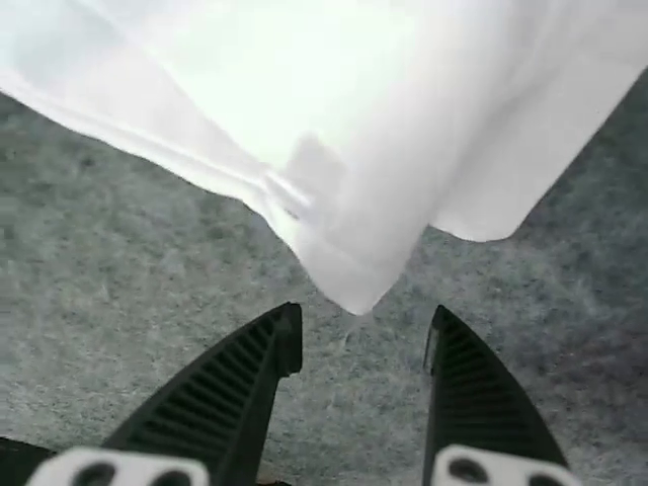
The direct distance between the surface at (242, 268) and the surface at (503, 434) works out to 10.8 centimeters.
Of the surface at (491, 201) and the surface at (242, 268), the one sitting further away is the surface at (242, 268).
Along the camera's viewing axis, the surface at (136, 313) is 18.5 centimeters out.
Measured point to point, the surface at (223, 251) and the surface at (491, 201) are 9.1 centimeters apart.
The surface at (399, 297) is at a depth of 16.9 centimeters.
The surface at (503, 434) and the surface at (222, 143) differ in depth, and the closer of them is the surface at (503, 434).
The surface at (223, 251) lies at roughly 16.2 centimeters from the camera.
